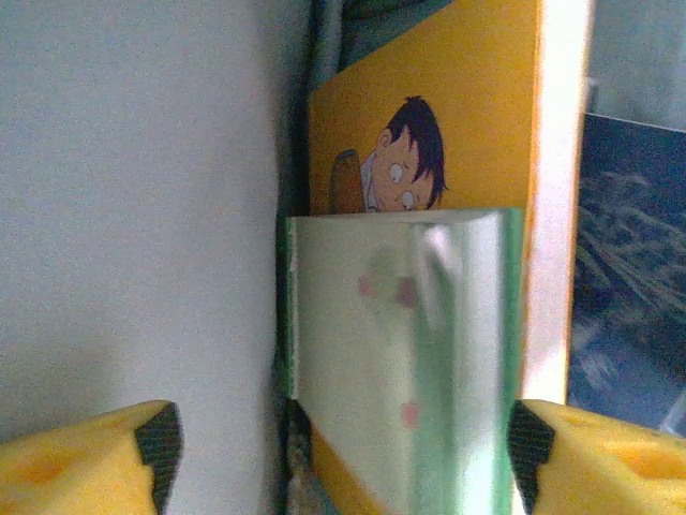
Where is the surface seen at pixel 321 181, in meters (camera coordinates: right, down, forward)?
(-0.009, -0.033, 0.175)

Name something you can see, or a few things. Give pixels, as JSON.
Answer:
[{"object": "green booklet", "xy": [387, 365]}]

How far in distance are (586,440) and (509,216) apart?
4.5cm

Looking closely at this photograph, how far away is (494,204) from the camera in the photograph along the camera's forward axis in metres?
0.097

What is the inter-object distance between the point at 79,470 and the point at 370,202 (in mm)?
107

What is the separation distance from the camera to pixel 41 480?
6.4cm

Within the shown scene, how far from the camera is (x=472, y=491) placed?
97 mm

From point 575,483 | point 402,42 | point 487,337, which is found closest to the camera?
point 575,483

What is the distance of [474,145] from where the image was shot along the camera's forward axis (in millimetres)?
101

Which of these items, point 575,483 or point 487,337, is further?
point 487,337

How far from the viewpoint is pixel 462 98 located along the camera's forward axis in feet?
0.339

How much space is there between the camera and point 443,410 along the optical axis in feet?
0.310

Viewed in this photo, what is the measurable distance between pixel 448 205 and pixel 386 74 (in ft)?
0.165

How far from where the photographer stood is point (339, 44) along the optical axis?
0.172m

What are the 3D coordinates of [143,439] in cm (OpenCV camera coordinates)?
(-3.7, 3.3, 7.8)

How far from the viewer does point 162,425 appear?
86 mm

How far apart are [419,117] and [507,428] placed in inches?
3.29
